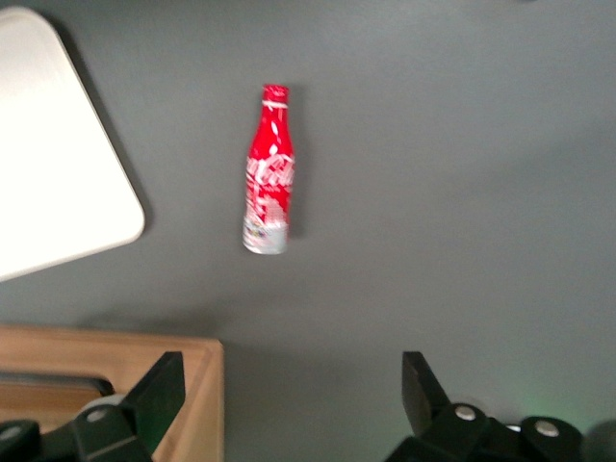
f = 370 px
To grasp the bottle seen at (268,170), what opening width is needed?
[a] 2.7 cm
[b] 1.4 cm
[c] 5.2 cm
c
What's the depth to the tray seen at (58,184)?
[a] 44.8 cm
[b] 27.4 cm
a
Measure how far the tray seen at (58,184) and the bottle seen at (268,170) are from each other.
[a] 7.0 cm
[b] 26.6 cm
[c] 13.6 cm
b
